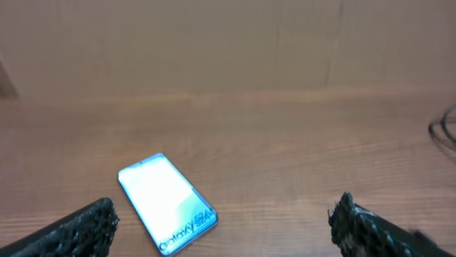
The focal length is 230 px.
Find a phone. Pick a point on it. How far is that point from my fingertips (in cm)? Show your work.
Where the fingertips would meet: pixel (226, 210), depth ≈ 9.5 cm
Phone: pixel (178, 215), depth ≈ 27.8 cm
Ahead = object depth - fingertip depth = 27.8 - 9.5 = 18.3 cm
Right of the fingertips ≈ -6.0 cm
Down from the fingertips ≈ 7.0 cm
Total distance = √(ahead² + right² + down²) = √(18.3² + (-6.0)² + 7.0²) = 20.5 cm
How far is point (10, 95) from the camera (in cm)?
59.6
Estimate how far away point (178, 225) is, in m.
0.266
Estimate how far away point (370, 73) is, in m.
0.623
